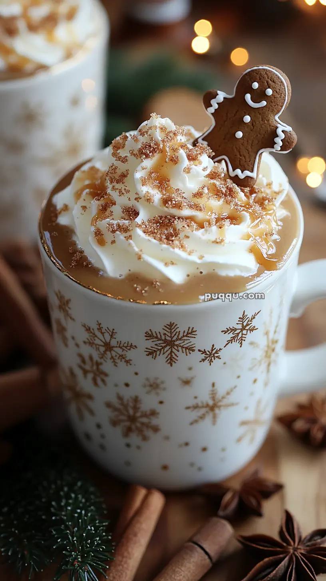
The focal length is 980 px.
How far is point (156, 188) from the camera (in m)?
0.309
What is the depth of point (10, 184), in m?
0.442
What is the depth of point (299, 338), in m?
0.419
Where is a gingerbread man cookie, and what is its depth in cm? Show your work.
Location: (248, 122)
Endpoints: (230, 176), (269, 66)
Size in pixels = sqrt((269 - 230)^2 + (176 - 66)^2) = 117 px
Real size ≈ 3.8 cm
Distance = focal length * real size / size in pixels = 980 * 3.8 / 117 = 31.8 cm
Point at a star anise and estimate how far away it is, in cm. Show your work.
Location: (243, 495)
Endpoints: (201, 491), (282, 487)
Size in pixels = sqrt((282 - 201)^2 + (491 - 487)^2) = 81 px
Real size ≈ 3.0 cm
Distance = focal length * real size / size in pixels = 980 * 3.0 / 81 = 36.3 cm
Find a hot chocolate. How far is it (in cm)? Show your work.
Location: (168, 220)
Endpoints: (42, 215), (295, 224)
Size in pixels = sqrt((295 - 42)^2 + (224 - 215)^2) = 253 px
Real size ≈ 8.0 cm
Distance = focal length * real size / size in pixels = 980 * 8.0 / 253 = 31.0 cm
